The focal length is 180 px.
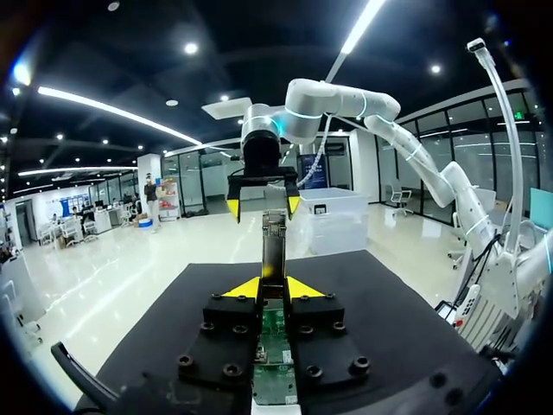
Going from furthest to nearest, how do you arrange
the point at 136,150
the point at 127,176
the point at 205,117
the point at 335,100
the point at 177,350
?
the point at 127,176
the point at 136,150
the point at 205,117
the point at 335,100
the point at 177,350

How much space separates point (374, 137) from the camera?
482.2cm

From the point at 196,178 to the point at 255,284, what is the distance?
6.107m

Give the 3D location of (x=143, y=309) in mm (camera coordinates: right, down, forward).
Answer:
(-1376, 1002, 1258)

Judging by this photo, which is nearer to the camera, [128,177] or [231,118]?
[231,118]

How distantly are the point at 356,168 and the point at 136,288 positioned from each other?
5.848m

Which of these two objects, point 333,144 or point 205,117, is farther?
point 333,144

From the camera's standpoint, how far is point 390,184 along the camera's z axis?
4.260 meters

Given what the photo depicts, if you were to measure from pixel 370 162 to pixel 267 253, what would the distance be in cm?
574.8

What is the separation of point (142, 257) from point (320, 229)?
3.031 metres

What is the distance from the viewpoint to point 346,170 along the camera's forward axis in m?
5.365

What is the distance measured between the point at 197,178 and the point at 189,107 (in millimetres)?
2940

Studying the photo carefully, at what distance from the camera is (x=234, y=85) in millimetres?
2420

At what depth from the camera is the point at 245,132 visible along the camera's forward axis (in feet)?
1.327

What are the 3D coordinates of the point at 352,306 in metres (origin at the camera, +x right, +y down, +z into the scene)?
(0.172, 0.221, 0.352)

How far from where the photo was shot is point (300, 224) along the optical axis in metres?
2.753

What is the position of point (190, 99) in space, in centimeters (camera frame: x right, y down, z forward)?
(-160.6, -201.8, 259.2)

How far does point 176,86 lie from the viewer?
203.1 cm

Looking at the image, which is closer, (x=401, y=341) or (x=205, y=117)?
(x=401, y=341)

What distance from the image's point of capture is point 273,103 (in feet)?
10.843

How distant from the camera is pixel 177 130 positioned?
12.478 ft

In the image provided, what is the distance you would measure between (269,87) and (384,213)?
13.484ft

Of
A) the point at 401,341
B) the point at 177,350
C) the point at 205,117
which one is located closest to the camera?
the point at 401,341
